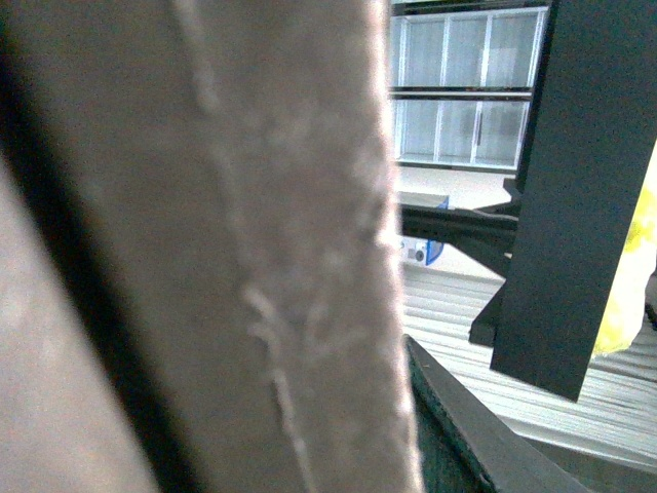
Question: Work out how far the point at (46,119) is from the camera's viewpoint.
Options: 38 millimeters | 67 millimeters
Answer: 67 millimeters

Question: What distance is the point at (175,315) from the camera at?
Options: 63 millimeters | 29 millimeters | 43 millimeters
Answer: 63 millimeters

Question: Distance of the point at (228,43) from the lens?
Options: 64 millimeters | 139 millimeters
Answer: 64 millimeters

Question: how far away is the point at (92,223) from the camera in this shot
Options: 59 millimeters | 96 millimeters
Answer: 59 millimeters

